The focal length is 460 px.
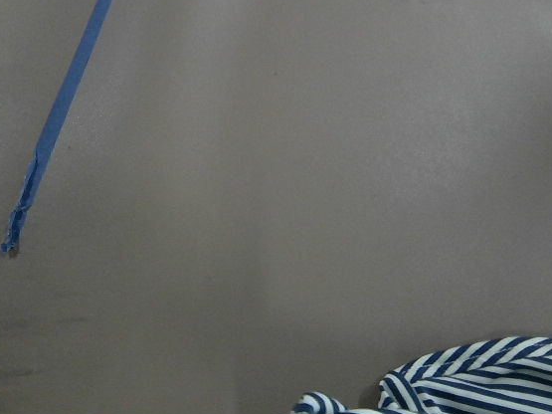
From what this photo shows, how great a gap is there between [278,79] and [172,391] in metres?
0.189

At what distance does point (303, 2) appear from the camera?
0.317 meters

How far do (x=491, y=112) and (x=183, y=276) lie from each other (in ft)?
0.702

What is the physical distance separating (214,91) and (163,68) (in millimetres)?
36

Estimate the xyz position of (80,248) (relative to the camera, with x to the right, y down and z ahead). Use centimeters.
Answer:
(-10.2, 2.1, 23.8)

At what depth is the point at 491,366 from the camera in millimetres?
228

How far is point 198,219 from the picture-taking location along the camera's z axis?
250 millimetres

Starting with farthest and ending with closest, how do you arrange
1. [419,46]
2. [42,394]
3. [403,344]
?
[419,46] > [403,344] > [42,394]

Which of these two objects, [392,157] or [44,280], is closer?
[44,280]

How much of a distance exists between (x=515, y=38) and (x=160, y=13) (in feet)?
0.796

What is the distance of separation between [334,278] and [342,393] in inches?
2.20

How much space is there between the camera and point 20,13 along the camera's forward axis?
0.294 meters

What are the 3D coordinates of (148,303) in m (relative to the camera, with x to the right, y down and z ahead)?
(-0.064, 0.048, 0.231)

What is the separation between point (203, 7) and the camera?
1.010 ft

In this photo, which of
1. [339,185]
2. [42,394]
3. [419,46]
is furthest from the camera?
[419,46]

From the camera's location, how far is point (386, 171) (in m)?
0.271

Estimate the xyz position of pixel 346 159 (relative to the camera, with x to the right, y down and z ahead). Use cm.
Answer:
(4.1, -2.8, 27.2)

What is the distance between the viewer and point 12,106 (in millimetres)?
267

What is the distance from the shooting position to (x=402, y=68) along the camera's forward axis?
0.302m

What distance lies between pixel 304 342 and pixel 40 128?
19.0 cm

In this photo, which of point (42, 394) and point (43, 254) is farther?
point (43, 254)

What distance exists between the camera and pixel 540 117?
296 millimetres

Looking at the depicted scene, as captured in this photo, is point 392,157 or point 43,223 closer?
point 43,223
